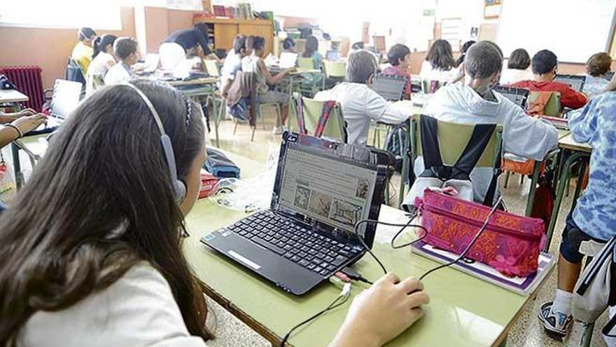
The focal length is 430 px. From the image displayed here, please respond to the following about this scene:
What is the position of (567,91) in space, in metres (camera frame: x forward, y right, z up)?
(3.16, 1.89, 0.60)

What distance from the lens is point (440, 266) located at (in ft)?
3.01

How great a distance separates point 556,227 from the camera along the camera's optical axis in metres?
2.78

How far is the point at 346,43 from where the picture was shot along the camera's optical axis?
812cm

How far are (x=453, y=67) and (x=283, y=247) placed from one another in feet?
14.6

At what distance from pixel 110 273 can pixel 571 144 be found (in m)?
2.25

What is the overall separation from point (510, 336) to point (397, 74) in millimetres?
2853

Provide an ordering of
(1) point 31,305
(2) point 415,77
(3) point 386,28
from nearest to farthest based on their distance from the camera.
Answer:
(1) point 31,305 < (2) point 415,77 < (3) point 386,28

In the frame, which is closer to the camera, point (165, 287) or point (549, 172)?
point (165, 287)

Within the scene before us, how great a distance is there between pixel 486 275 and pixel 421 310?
0.21 metres

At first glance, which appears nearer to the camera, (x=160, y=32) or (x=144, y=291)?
(x=144, y=291)

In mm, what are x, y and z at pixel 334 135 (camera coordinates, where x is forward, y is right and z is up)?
(2648, 161, 231)

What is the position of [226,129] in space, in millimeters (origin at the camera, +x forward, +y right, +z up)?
(5199, -980, 530)

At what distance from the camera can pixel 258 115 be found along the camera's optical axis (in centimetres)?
550

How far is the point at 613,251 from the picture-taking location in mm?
1314

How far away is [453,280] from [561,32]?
5.85 m

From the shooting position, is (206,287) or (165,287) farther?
(206,287)

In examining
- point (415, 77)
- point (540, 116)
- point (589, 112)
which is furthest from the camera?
point (415, 77)

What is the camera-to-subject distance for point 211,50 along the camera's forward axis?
6230mm

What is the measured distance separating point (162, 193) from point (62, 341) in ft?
0.71

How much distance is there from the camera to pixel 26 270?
47 centimetres

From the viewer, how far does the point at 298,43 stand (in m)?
7.47

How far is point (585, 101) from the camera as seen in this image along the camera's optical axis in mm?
3174
